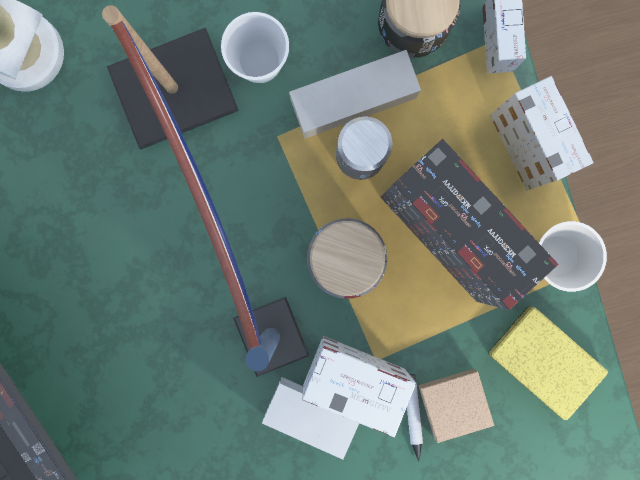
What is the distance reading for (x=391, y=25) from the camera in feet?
3.960

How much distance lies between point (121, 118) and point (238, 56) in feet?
0.470

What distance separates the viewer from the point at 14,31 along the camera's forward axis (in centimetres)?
116.7

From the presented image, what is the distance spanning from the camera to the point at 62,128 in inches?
51.24

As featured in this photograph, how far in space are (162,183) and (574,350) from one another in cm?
47.3

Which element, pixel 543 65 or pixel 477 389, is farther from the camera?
pixel 543 65

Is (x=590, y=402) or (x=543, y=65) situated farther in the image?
(x=543, y=65)

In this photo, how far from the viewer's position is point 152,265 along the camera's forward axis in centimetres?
129.9

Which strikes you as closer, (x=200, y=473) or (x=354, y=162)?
(x=354, y=162)

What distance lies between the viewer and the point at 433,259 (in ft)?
4.262

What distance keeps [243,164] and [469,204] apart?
0.317m

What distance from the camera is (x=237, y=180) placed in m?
1.301

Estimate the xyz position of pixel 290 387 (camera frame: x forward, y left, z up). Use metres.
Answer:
(1.234, 0.030, -0.151)

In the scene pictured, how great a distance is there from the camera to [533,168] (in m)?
1.210

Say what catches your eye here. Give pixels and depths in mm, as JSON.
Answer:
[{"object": "jar", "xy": [347, 258], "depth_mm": 1174}, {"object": "box", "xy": [540, 135], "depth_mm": 1133}]

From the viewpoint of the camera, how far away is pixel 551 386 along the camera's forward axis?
4.161 feet

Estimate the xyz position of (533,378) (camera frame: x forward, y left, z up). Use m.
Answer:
(1.268, -0.225, -0.146)

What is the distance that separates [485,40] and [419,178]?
11.33 inches
